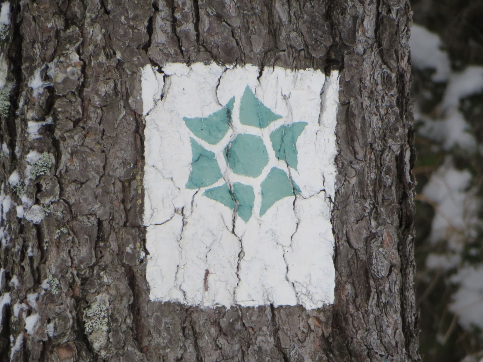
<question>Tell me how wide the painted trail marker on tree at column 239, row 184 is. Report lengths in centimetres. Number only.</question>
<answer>11.2</answer>
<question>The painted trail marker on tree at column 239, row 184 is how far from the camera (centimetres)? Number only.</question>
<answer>34.2</answer>
